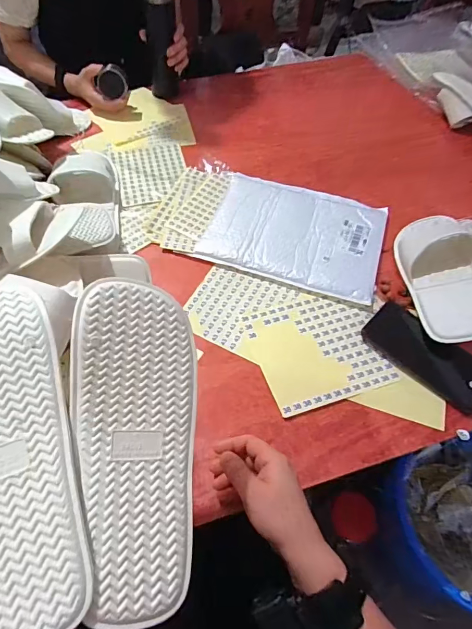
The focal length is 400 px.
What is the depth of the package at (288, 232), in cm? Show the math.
Opposite edges: (214, 213), (380, 259)
True size ≈ 28.2 cm
Size in the image = √((380 - 214)² + (259 - 213)²) = 172 px
Distance from the camera = focal length · true size / size in the image = 400 · 28.2 / 172 = 65.6 cm
